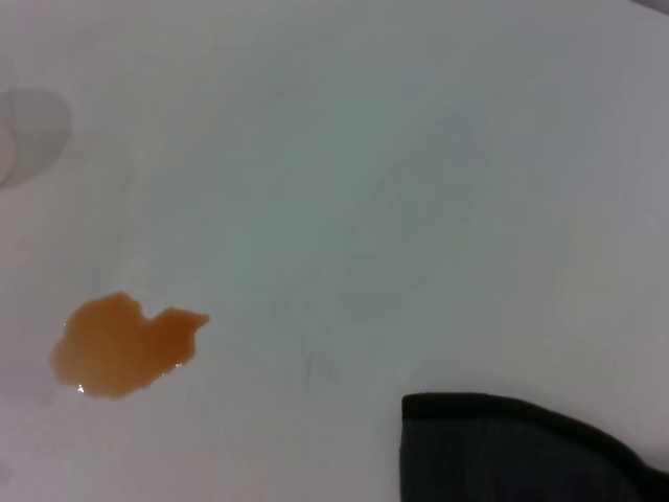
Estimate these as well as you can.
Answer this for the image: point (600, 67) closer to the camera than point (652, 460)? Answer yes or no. No
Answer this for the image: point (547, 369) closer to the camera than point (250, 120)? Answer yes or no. Yes
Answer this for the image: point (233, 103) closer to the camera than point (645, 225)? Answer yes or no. No
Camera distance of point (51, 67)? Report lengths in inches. About 15.6 in
